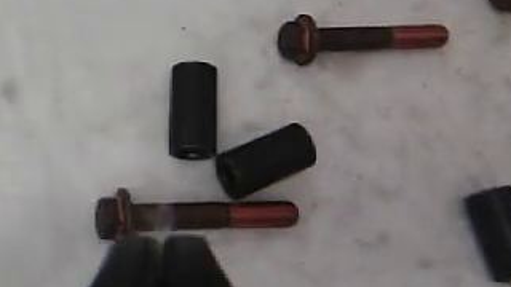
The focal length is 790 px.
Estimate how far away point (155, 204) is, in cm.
27.7
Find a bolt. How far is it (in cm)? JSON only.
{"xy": [117, 216], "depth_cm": 26.3}
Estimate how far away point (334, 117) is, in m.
0.31
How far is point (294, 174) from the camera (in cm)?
29.9
